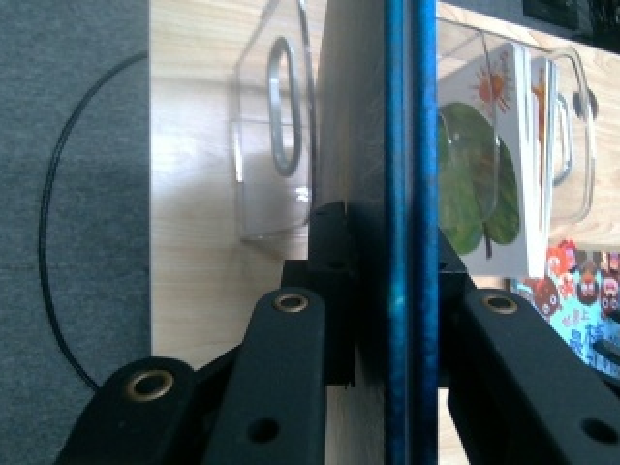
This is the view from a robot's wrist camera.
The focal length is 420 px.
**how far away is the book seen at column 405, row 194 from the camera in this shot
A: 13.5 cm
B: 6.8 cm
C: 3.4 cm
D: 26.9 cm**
B

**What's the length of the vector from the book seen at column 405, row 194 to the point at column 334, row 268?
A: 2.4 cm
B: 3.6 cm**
A

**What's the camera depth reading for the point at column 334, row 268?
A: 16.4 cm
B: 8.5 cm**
B

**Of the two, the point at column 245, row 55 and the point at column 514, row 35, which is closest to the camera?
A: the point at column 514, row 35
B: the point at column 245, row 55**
B

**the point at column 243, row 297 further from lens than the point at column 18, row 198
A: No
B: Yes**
A

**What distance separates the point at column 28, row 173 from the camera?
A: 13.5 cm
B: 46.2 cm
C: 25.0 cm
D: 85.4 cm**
D

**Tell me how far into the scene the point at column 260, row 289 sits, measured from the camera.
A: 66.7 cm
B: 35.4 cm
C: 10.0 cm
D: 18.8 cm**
B

